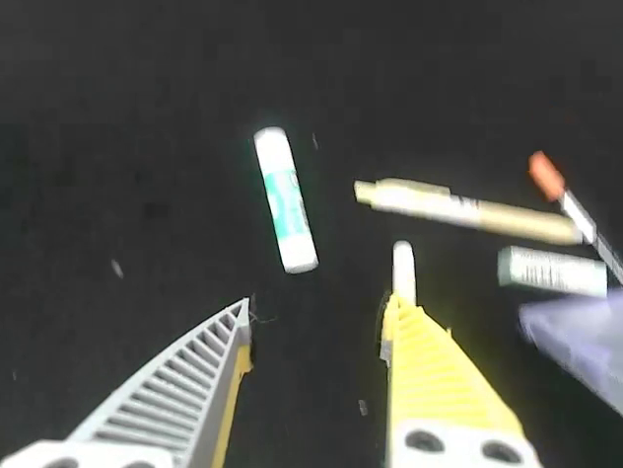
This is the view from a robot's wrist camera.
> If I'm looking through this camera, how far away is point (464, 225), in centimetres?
27.8 cm
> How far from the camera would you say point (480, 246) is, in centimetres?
27.6 cm
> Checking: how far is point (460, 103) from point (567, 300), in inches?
5.5 in
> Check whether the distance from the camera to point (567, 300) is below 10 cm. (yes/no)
No
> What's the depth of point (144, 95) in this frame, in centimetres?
28.3 cm
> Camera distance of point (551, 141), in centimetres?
29.8 cm
